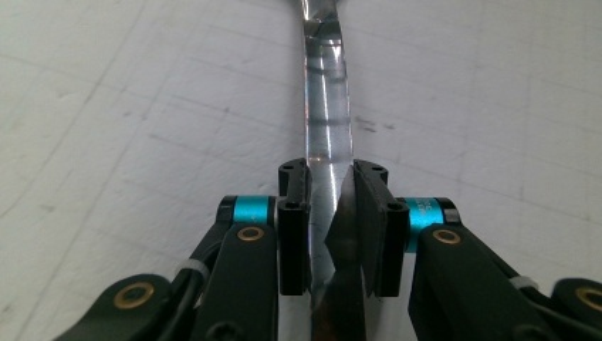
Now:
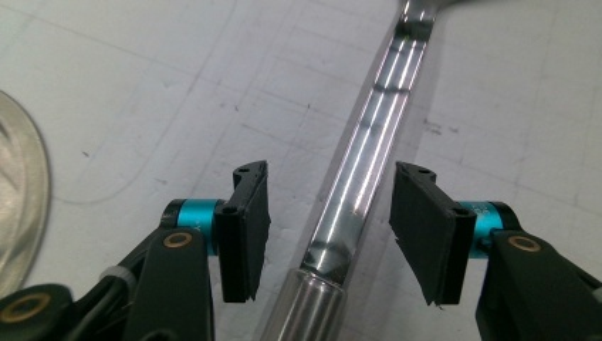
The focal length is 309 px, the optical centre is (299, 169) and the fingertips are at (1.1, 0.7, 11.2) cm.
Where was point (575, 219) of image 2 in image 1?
[523, 215]
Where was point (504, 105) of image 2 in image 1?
[440, 98]
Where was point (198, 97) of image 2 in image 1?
[97, 106]
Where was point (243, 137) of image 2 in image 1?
[150, 149]
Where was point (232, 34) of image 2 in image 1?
[140, 36]
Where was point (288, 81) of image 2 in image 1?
[204, 84]
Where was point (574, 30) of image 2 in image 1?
[503, 20]
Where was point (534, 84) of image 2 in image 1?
[469, 74]
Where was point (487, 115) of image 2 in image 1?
[423, 109]
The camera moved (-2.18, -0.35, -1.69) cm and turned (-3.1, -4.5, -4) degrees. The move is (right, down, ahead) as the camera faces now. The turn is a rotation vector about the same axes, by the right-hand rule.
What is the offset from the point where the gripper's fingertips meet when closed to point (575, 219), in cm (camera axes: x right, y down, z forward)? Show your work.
In image 1: (523, 215)
Lens distortion: small
Without the rotation = (523, 215) rotated by (3.1, 4.5, 4) degrees = (557, 218)
Parallax in x = 557 - 575 = -18 px
Pixels from centre = 557 - 299 = 258 px
Depth = (focal length · move right - pixels from centre · move ahead) / parallax = (309 · (-2.18) - 258 · (-1.69)) / (-18) = (-673.62 - (-436.02)) / (-18) = -237.6 / (-18) = 13.2 cm
Right of the camera ≈ 12.0 cm
Down from the camera ≈ 2.2 cm
From the fingertips = (right, down, depth) - fingertips = (12.0, 2.2, 13.2) - (1.1, 0.7, 11.2) = (10.9, 1.5, 2.0) cm
Between the fingers? no
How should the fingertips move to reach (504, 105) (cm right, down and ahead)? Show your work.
In image 1: (440, 98)
Lens distortion: small
Without the rotation = (440, 98) rotated by (3.1, 4.5, 4) degrees = (478, 88)
Parallax in x = 478 - 504 = -26 px
Pixels from centre = 478 - 299 = 179 px
Depth = (focal length · move right - pixels from centre · move ahead) / parallax = (309 · (-2.18) - 179 · (-1.69)) / (-26) = (-673.62 - (-302.51)) / (-26) = -371.11 / (-26) = 14.3 cm
Right of the camera = (x - centre x) · depth / focal length = (504 - 299) · 14.3 / 309 = 9.5 cm
Down from the camera = (y - centre y) · depth / focal length = (105 - 169) · 14.3 / 309 = -3.0 cm
From the fingertips = (right, down, depth) - fingertips = (9.5, -3.0, 14.3) - (1.1, 0.7, 11.2) = (8.4, -3.7, 3.1) cm
Between the fingers? no
